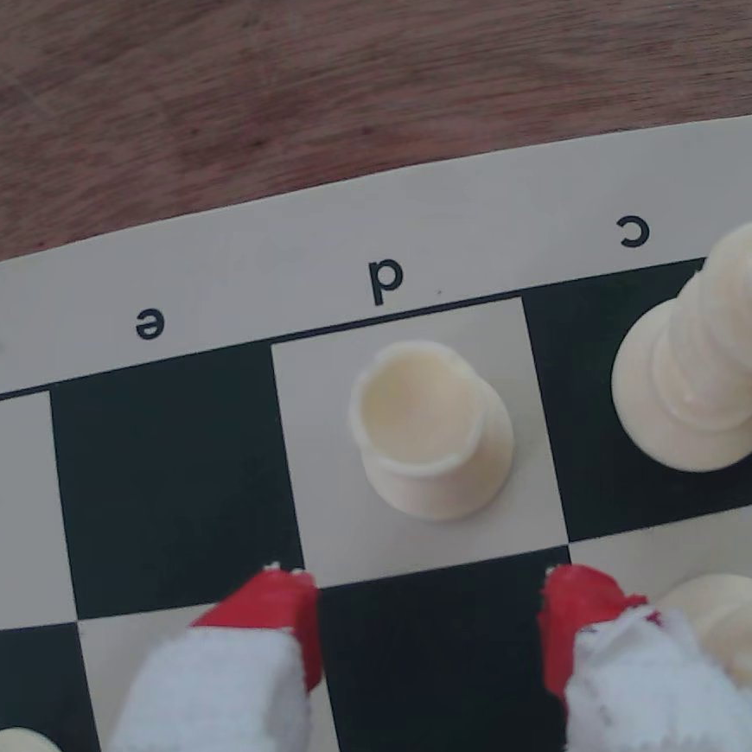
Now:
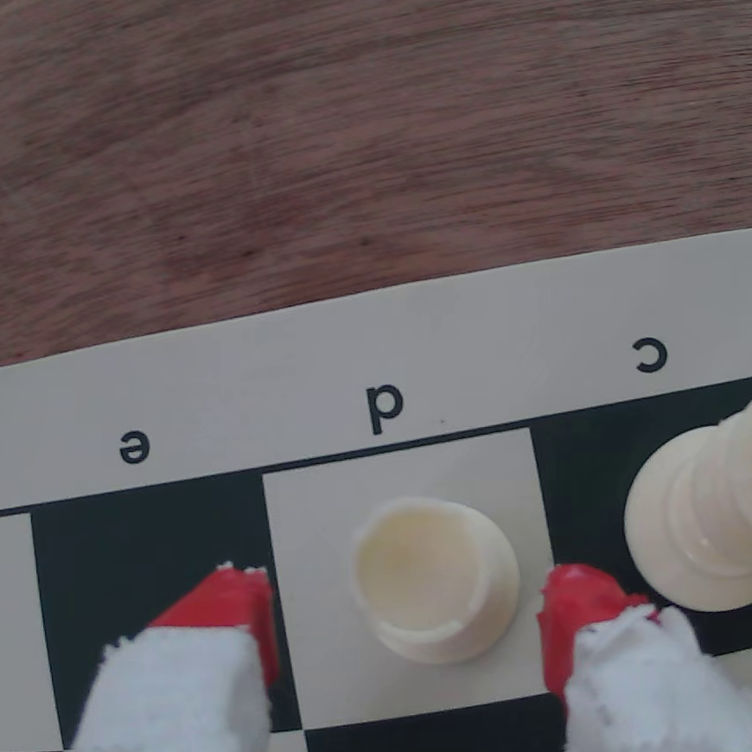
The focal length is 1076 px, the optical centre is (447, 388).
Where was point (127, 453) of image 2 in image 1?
[143, 329]
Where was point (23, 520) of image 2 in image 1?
[43, 399]
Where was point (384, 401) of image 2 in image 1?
[385, 274]
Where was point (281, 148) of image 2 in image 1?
[287, 49]
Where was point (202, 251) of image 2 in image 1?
[214, 143]
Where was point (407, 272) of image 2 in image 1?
[406, 158]
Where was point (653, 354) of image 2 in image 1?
[636, 231]
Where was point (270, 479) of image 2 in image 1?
[278, 349]
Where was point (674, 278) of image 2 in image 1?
[655, 163]
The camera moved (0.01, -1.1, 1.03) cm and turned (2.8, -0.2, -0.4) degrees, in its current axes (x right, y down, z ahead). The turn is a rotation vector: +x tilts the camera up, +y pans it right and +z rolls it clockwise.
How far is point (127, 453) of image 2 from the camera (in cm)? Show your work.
Match in image 1: (143, 329)
Lens distortion: too large to triangulate
Depth by eye: about 15.1 cm
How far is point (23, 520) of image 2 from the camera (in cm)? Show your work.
Match in image 1: (43, 399)
Lens distortion: too large to triangulate
Depth by eye: about 15.0 cm
